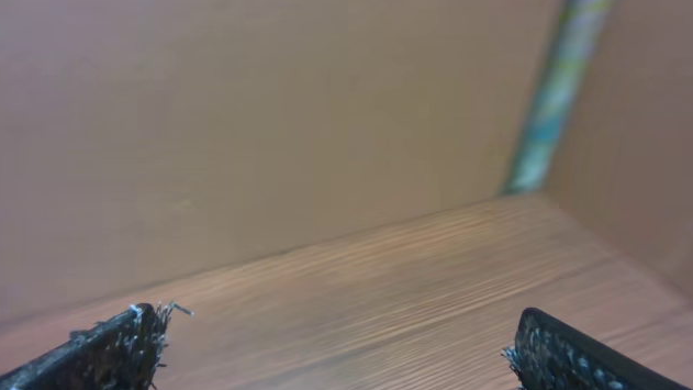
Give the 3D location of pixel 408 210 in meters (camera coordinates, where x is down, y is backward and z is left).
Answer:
(0.023, -0.533, -0.091)

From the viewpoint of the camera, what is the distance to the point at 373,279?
0.45 m

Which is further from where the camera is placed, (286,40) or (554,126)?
(554,126)

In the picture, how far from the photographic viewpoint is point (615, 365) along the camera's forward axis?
6.4cm

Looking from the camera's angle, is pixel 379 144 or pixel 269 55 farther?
pixel 379 144

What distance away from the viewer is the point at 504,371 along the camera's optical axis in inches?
13.78

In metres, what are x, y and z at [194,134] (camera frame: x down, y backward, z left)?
(-0.063, -0.369, 0.158)

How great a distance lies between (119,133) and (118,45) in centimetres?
8.2

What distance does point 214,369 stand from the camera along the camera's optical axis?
36.0cm

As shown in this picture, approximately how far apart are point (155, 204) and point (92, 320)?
0.524ft

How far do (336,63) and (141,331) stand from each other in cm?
35.0

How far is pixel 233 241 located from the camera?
454mm

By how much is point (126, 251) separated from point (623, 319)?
0.57 m

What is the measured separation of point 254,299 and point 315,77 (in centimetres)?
26.9

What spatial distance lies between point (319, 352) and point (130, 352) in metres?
0.33

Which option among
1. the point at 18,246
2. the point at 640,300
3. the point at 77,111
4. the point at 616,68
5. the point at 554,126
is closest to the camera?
the point at 77,111

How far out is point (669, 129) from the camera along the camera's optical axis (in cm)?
40.4

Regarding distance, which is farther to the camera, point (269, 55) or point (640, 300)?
point (640, 300)

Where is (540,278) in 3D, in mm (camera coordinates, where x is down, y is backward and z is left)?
(104, -442, -242)

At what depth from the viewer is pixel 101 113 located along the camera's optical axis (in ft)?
1.08

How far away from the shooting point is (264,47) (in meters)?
0.35

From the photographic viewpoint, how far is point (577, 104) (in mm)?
503

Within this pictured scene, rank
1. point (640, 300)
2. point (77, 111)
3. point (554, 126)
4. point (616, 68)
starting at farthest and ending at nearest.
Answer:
point (554, 126) > point (616, 68) > point (640, 300) > point (77, 111)
